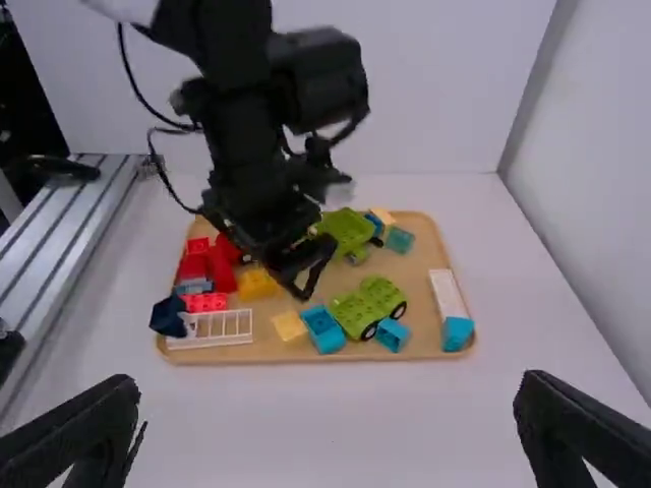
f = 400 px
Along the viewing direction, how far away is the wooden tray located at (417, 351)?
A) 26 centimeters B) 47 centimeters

B) 47 centimeters

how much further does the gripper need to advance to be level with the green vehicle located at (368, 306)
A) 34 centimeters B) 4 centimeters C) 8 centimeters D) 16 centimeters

A) 34 centimeters

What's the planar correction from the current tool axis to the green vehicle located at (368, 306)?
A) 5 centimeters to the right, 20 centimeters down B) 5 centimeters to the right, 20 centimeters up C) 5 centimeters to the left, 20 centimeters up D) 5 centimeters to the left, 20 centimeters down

A) 5 centimeters to the right, 20 centimeters down

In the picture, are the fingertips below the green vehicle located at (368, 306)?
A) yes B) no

A) yes

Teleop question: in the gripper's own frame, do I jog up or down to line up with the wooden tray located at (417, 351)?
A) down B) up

A) down

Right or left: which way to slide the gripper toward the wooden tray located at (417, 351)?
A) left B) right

B) right

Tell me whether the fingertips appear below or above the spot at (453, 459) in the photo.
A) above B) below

A) above

